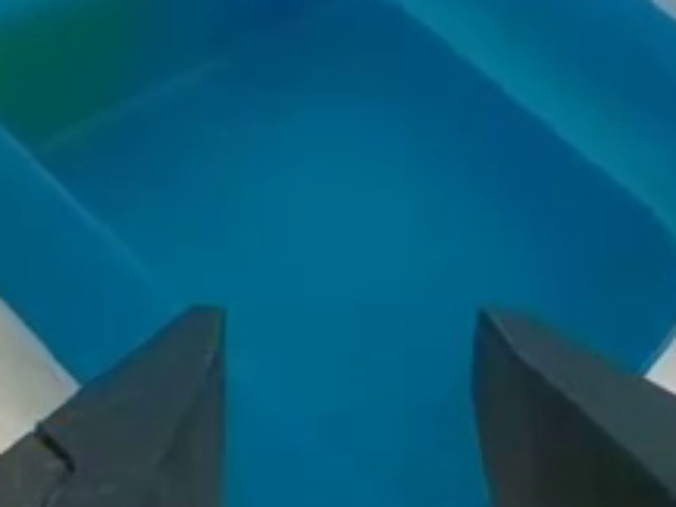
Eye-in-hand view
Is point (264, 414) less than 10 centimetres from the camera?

No.

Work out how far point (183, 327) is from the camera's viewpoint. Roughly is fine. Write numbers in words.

Ten centimetres.

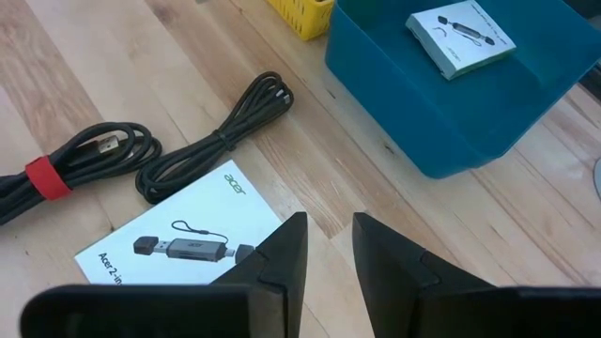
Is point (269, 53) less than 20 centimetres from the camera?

No.

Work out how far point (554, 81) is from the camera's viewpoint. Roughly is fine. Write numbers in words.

Thirty-five centimetres.

